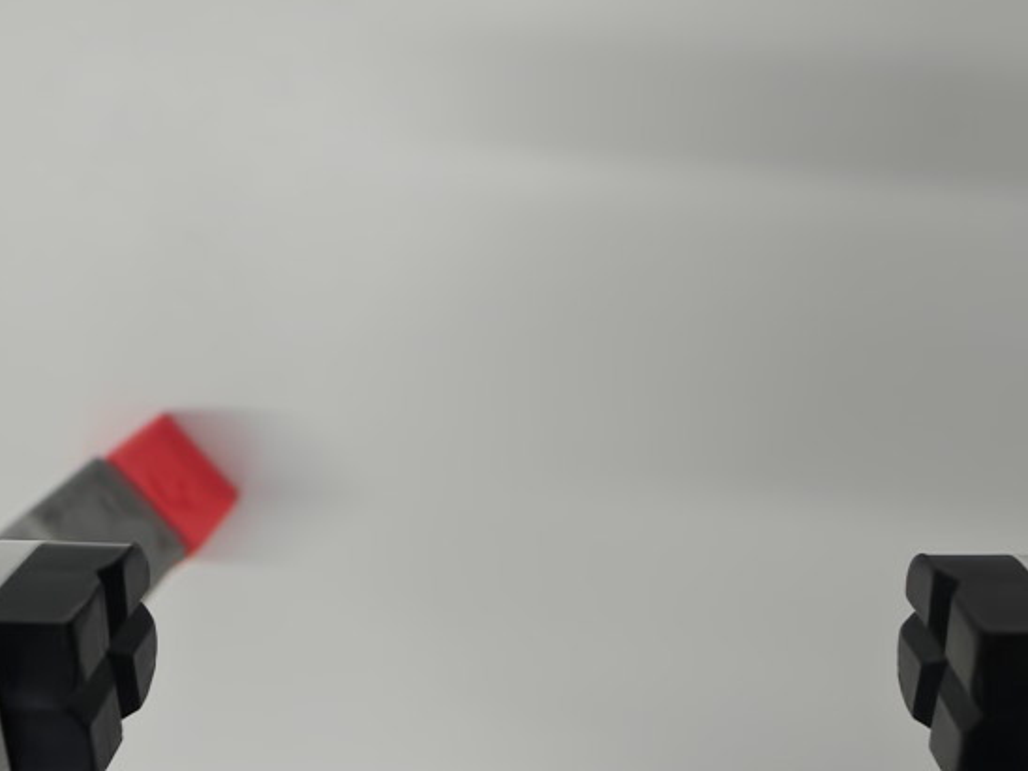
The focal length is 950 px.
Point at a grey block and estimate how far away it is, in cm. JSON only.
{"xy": [96, 518], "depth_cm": 36.5}
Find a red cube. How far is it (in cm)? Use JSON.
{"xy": [175, 481], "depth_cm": 41.6}
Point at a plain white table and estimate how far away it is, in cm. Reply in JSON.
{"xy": [644, 340], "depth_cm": 42.8}
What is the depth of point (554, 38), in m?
0.398
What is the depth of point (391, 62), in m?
0.401
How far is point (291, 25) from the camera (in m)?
0.399
